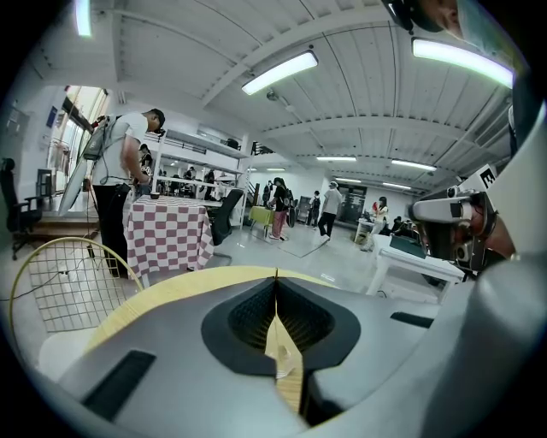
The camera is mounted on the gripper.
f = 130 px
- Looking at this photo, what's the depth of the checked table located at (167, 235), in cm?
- 88.4 centimetres
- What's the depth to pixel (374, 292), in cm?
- 67.9 centimetres
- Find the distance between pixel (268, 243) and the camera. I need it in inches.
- 110.7 inches
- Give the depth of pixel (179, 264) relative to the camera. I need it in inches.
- 39.4 inches
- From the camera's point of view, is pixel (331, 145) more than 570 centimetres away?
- no
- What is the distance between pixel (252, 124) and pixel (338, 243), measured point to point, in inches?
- 174.2 inches
